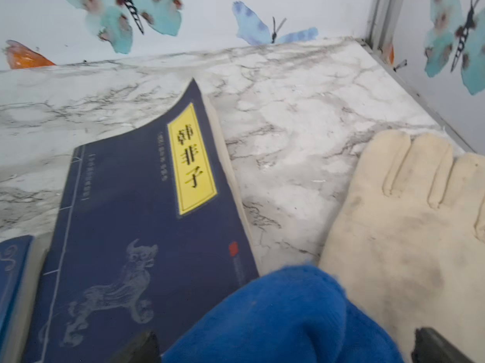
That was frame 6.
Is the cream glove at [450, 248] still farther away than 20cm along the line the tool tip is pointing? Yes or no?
no

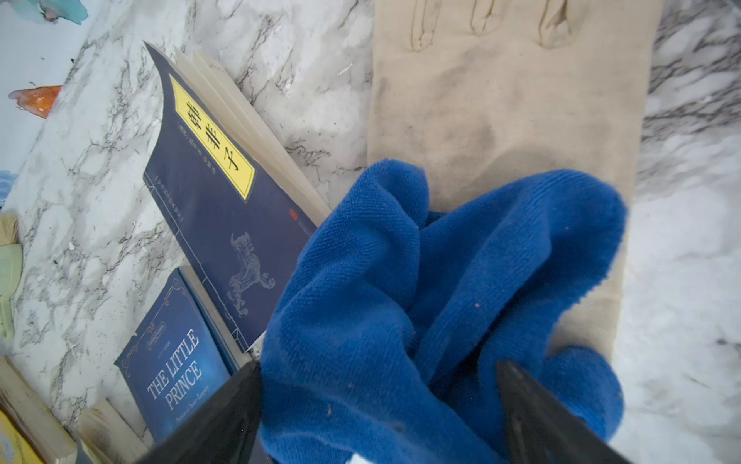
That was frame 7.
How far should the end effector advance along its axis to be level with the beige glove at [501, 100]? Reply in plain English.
8.6cm from the fingertips.

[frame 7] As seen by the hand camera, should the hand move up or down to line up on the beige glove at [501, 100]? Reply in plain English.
Up, in its own frame.

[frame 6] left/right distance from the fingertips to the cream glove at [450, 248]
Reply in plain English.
My estimate is 10.9cm right.

